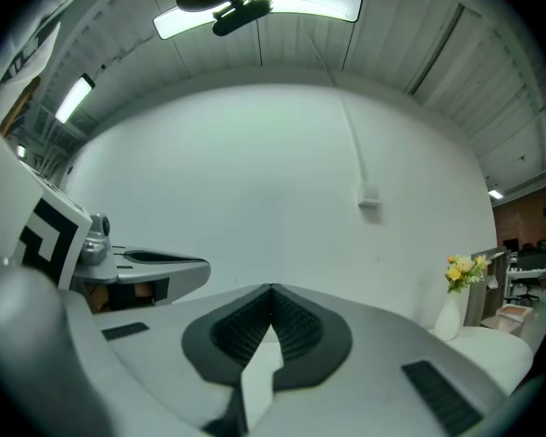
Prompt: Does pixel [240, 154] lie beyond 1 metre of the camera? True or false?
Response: False

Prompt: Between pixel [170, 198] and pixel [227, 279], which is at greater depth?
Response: Pixel [170, 198]

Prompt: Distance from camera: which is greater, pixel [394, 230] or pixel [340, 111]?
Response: Pixel [340, 111]

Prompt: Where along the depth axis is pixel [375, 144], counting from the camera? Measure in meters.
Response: 0.589 metres

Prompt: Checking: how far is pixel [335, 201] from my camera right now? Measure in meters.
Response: 0.538 metres

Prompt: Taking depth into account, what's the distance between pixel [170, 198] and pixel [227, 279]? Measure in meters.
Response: 0.459 metres

